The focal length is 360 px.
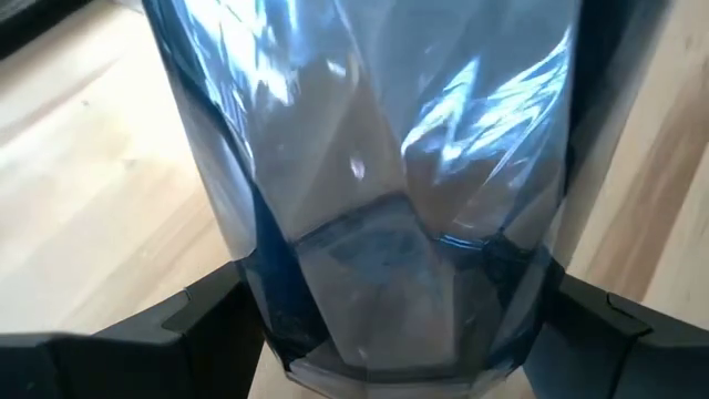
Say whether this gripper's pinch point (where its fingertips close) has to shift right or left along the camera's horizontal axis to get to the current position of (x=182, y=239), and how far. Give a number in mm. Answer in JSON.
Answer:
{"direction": "left", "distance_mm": 90}

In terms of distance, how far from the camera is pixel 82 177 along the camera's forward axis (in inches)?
7.57

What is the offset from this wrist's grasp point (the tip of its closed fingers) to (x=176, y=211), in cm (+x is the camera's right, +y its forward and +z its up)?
(-9.7, 6.2, 1.5)

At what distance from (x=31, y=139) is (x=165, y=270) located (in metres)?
0.14

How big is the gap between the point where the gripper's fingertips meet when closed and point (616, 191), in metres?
0.10

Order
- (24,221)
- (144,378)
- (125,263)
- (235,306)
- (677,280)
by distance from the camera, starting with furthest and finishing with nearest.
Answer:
(24,221)
(125,263)
(677,280)
(235,306)
(144,378)

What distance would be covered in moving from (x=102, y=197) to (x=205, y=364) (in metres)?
0.16

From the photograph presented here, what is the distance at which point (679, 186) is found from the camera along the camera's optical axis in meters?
0.14

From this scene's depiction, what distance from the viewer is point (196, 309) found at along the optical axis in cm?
6.6

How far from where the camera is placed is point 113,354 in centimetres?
4.3

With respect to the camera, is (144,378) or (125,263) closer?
(144,378)

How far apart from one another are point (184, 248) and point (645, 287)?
7.17 inches

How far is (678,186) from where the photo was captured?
0.459 ft

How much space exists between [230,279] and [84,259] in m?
0.13

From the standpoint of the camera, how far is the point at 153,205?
17.5 centimetres

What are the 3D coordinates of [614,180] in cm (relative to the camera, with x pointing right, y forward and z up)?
(10.5, 14.5, 0.9)

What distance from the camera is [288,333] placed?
7.1 cm

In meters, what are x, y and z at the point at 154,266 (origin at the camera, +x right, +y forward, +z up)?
(-0.090, 0.158, -0.028)

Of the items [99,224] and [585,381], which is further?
[99,224]

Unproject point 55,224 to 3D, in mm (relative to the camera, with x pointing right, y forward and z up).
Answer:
(-152, 179, -11)

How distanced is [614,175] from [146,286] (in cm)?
20.3

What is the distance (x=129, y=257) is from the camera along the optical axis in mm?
162

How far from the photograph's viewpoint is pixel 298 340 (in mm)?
72

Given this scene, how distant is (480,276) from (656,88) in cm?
16.9

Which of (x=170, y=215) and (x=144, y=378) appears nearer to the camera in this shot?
(x=144, y=378)

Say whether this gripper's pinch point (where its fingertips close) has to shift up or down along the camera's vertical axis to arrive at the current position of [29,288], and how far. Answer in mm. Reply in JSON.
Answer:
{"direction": "down", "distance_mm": 20}

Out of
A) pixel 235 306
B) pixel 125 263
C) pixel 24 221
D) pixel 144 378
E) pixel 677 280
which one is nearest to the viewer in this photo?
pixel 144 378
